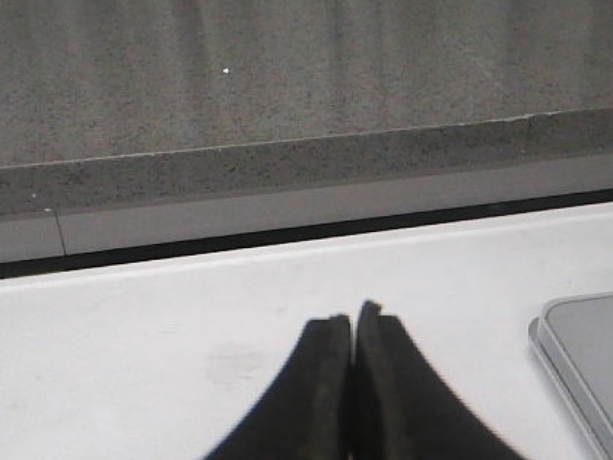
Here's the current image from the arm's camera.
(1) Give me the direct distance from the point at (381, 116) to the point at (32, 224). [centimetres] Digits only.
Solution: 27.9
(2) Estimate how far the point at (62, 100) lies from the point at (270, 359) in the physical scene. [centimetres] Digits only.
Solution: 30.2
(3) Give me the depth of the point at (32, 224). [centimetres] Digits only.
Solution: 55.2
